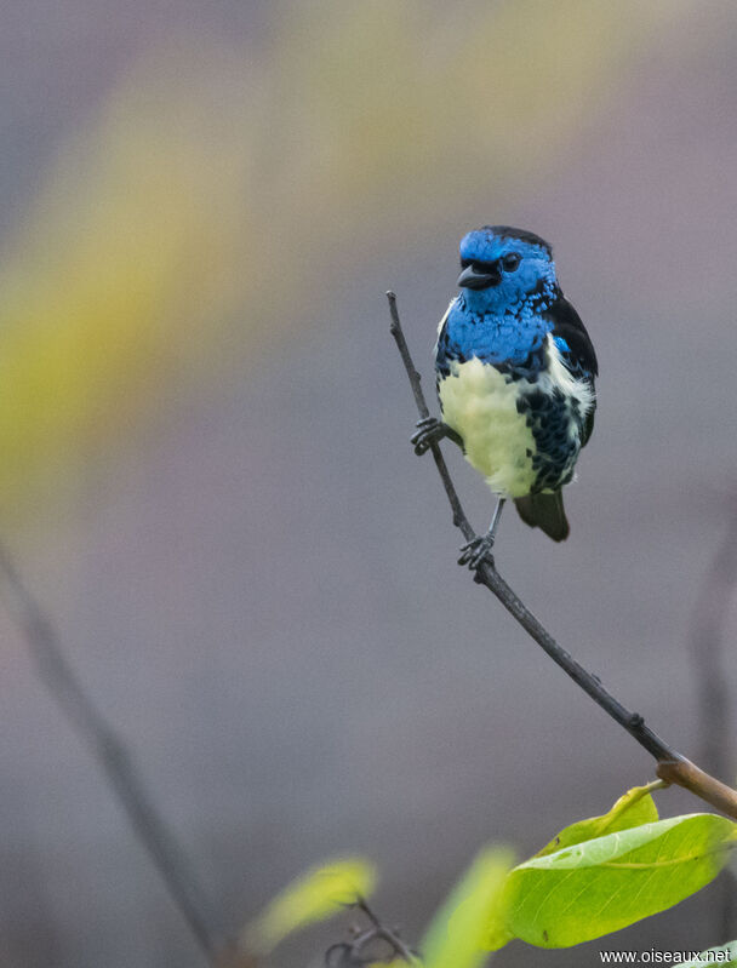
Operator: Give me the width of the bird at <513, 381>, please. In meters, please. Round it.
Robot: 0.06 m
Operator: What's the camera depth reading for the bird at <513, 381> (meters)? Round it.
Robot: 0.73 m
